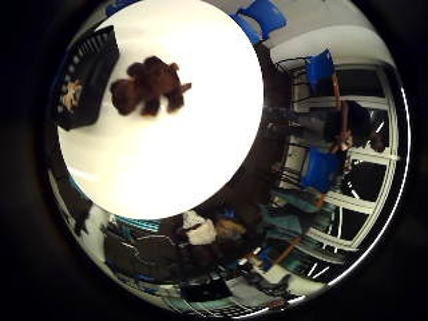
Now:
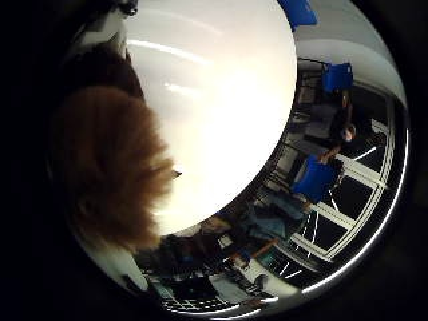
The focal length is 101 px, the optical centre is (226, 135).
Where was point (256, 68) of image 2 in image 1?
[221, 87]
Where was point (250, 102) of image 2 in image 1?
[222, 107]
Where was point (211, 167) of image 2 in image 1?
[203, 150]
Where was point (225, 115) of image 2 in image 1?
[206, 117]
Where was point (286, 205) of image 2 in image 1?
[298, 200]
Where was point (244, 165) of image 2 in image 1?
[228, 149]
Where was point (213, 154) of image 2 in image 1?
[203, 141]
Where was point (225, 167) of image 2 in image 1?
[213, 150]
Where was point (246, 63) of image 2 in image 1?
[214, 85]
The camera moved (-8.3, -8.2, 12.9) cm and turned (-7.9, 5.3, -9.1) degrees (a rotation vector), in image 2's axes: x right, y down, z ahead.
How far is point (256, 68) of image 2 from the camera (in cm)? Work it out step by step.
In image 1: (221, 87)
Lens distortion: too large to triangulate
Estimated depth ≈ 19.6 cm
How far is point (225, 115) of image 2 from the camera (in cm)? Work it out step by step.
In image 1: (206, 117)
Lens distortion: small
Without the rotation = (206, 117) rotated by (7.9, -5.3, 9.1) degrees = (200, 98)
Shift in x = 200 - 225 = -25 px
Pixels from centre = 200 - 226 = -26 px
Depth = (focal length × move right - pixels from centre × move ahead) / shift = (101 × (-8.3) - (-26) × 12.9) / (-25) = (-838.3 - (-335.4)) / (-25) = -502.9 / (-25) = 20.1 cm
